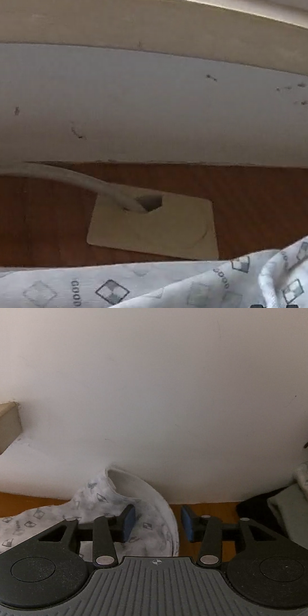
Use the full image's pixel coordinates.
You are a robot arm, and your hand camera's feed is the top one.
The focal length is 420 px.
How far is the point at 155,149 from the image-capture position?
263 millimetres

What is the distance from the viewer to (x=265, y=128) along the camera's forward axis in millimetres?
279

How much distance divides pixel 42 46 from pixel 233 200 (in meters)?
0.141

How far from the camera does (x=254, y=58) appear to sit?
0.208 meters

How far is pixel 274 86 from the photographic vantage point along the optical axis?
26.6 centimetres

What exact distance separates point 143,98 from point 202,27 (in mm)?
65

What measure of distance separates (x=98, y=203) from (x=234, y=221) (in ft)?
0.250

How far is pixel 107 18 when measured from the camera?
0.583 feet

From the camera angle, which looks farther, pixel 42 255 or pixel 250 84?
pixel 250 84

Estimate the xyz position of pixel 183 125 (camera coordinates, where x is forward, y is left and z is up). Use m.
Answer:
(0.261, -0.018, 0.017)

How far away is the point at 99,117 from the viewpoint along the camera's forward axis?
9.61 inches

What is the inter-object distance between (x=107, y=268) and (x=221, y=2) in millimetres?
141

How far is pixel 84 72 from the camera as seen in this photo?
0.229 m

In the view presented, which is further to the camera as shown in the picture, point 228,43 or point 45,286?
point 228,43

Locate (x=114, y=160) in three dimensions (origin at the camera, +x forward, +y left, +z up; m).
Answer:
(0.260, 0.025, -0.003)

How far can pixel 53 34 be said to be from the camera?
0.570ft
